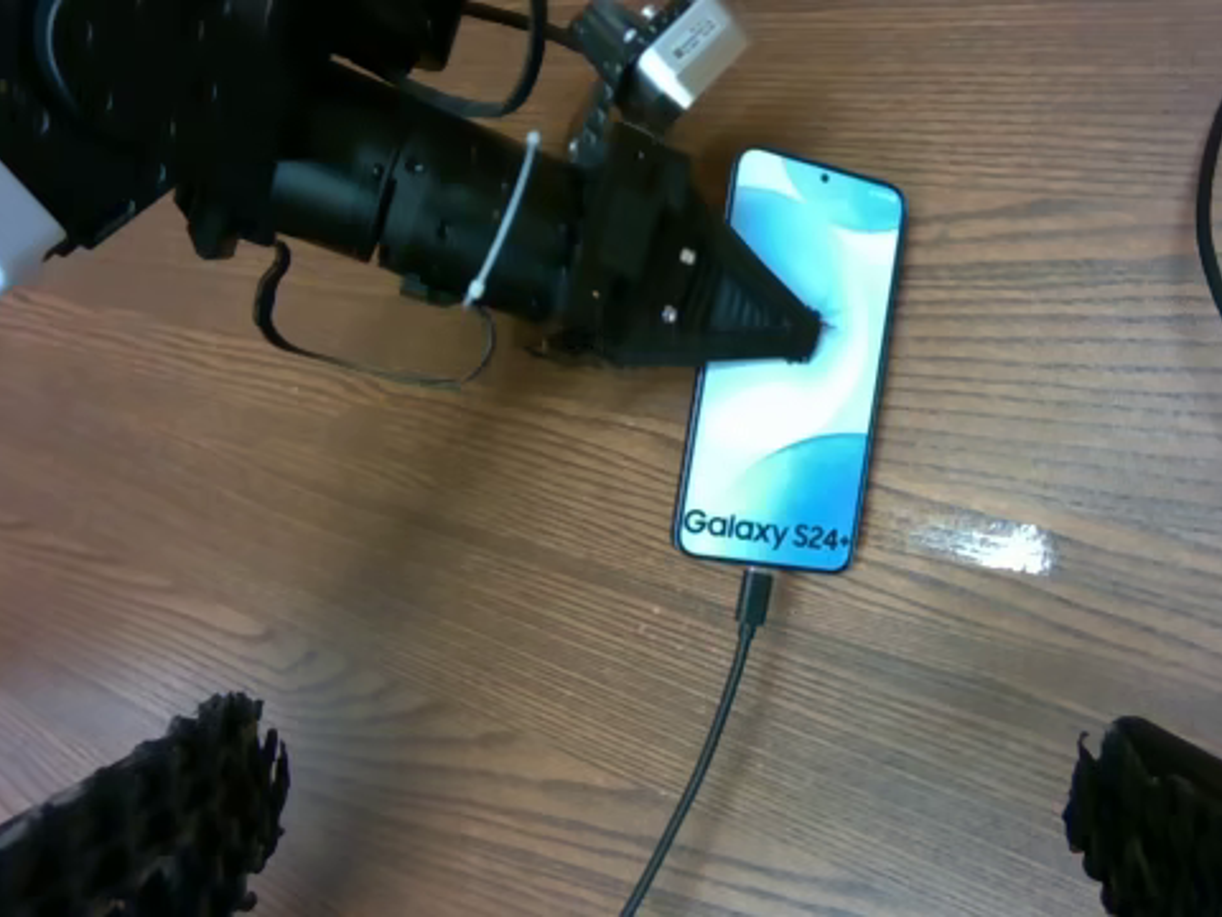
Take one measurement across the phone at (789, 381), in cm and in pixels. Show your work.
Real size ≈ 15.7 cm
Opposite edges: (759, 564), (826, 167)
Size in pixels = sqrt((826 - 759)^2 + (564 - 167)^2) = 403 px
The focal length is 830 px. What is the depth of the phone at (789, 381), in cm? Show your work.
Depth = focal length * real size / size in pixels = 830 * 15.7 / 403 = 32.3 cm
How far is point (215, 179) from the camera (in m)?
0.227
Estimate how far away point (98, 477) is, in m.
0.567
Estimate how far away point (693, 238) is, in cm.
27.6
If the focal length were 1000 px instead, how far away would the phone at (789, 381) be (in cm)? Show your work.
Depth = focal length * real size / size in pixels = 1000 * 15.7 / 403 = 39.0 cm
